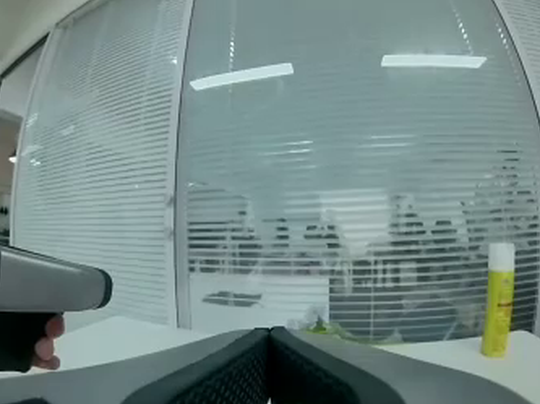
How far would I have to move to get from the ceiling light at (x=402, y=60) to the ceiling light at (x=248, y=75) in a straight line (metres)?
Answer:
~0.437 meters
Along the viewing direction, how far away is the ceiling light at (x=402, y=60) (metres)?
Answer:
~0.574 meters
